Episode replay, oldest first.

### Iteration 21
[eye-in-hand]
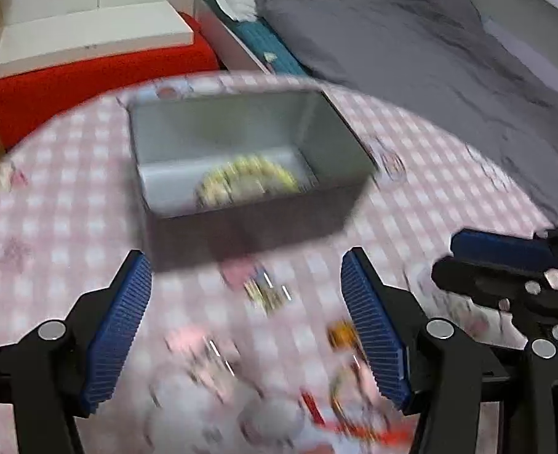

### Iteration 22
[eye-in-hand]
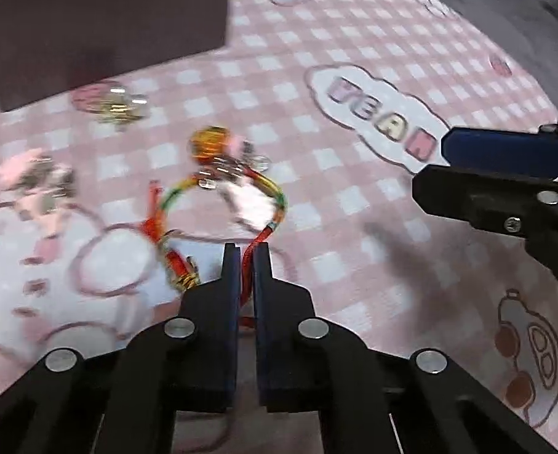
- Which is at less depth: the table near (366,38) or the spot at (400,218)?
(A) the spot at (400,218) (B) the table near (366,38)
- A
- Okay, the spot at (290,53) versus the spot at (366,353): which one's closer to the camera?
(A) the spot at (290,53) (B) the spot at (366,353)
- B
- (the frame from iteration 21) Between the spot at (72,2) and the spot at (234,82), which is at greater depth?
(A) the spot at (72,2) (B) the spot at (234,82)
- A
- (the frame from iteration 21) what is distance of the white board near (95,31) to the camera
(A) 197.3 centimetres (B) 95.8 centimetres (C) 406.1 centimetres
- B
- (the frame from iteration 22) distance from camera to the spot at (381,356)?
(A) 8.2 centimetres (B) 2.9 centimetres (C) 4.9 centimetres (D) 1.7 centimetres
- A
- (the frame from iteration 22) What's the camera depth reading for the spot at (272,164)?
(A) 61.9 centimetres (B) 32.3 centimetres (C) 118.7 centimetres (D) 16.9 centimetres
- D
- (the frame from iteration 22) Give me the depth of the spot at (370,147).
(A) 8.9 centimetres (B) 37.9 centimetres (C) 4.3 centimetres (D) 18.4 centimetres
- D
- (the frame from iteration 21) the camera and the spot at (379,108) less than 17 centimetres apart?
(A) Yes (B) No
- B
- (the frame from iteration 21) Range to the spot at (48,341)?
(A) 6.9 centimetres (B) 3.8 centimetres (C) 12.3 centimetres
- A
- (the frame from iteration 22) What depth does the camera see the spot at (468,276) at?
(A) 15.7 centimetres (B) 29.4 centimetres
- A
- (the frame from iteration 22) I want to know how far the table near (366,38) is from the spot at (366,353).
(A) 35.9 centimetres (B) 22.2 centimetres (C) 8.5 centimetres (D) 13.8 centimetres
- B
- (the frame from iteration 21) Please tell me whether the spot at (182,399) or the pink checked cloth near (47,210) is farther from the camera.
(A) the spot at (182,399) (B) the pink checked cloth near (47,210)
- B
